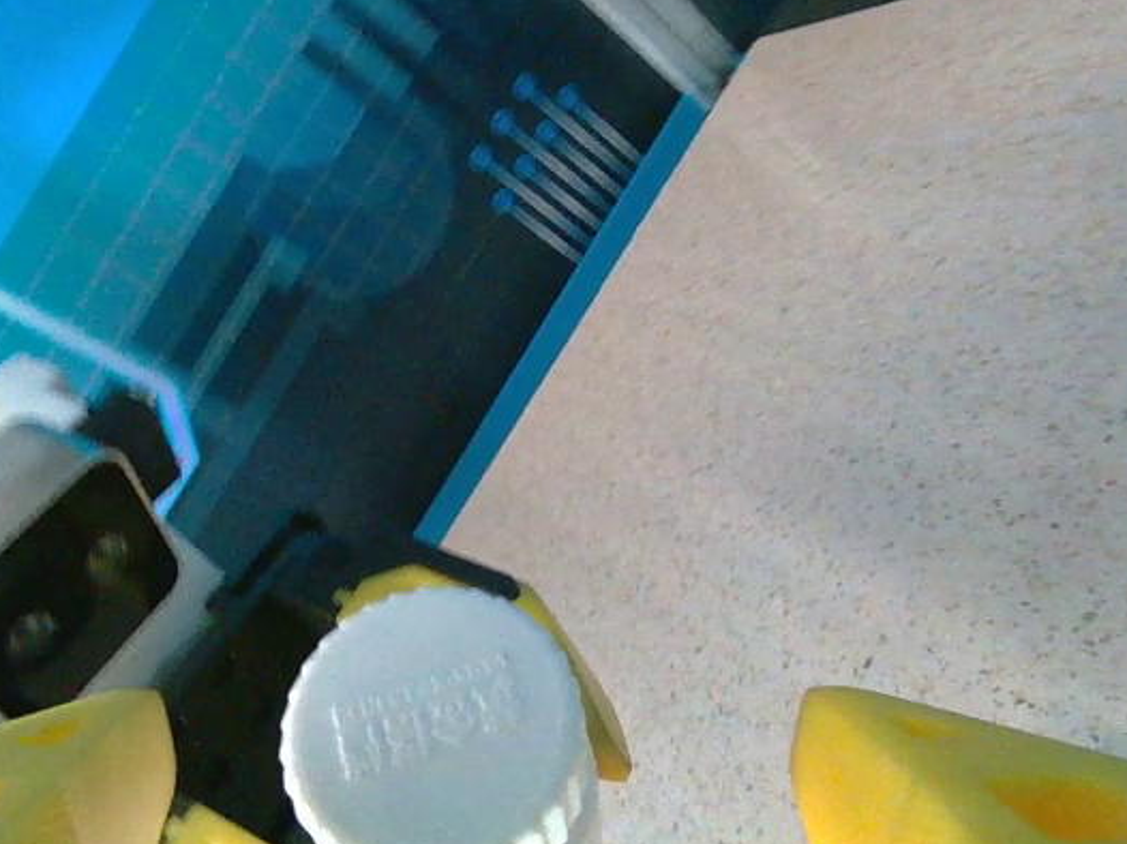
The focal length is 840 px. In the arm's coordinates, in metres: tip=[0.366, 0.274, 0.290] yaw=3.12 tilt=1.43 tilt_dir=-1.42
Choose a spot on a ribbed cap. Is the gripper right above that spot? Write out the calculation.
Ribbed cap: at (440, 722)
Going straight down, the gripper lands at: (591, 783)
Gap right in the picture ≈ -0.014 m
Gap up in the picture ≈ 0.010 m
Picture right, in the arm's axes = (cos(yaw), sin(yaw)) = (cos(3.12), sin(3.12)) = (-1.000, 0.022)
Picture up, in the arm's axes = (-sin(yaw), cos(yaw)) = (-0.022, -1.000)
Move = gap right · picture right + gap up · picture up = -0.014 · (-1.000, 0.022) + 0.010 · (-0.022, -1.000) = (0.014, -0.010) m
New position = tip + move = (0.366, 0.274) + (0.014, -0.010) = (0.380, 0.264) m
Length of the move = √(0.014² + (-0.010)²) = 0.017 m
Lined up (within 0.02 m)? 0.017 < 0.02, so yes
